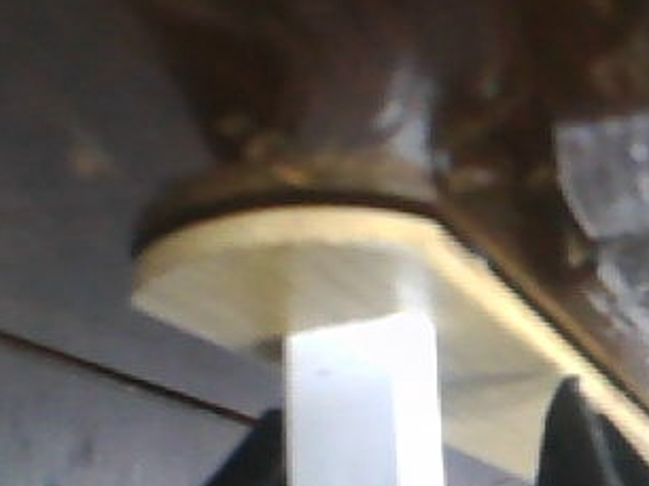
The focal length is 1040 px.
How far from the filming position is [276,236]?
0.284 ft

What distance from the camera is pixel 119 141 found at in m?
0.079

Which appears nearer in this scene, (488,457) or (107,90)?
(107,90)

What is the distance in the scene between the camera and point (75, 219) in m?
0.091

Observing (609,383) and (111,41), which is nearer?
(111,41)

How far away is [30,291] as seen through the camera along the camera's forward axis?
10.5 cm

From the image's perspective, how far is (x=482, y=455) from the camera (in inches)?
6.04

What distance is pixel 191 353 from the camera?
0.124m

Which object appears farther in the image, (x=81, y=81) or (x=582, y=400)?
(x=582, y=400)

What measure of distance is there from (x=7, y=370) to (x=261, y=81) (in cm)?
6.8

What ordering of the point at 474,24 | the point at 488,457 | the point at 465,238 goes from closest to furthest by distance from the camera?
the point at 474,24
the point at 465,238
the point at 488,457

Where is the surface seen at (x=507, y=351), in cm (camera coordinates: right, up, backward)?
(2.0, -1.2, -11.2)

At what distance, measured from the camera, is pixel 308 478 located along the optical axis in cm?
9.7

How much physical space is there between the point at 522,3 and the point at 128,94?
0.028 m

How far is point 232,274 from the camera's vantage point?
3.61 inches

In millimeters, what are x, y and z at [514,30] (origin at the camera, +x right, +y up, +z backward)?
(12, 14, -67)

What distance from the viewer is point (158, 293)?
0.095 metres

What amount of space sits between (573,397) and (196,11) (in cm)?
6.9

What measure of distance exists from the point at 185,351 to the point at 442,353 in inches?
1.23

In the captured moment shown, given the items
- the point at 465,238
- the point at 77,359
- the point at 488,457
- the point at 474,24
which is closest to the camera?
the point at 474,24

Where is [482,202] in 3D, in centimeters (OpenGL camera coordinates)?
(1.4, 0.3, -8.9)

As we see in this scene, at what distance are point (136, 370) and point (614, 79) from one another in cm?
7.6
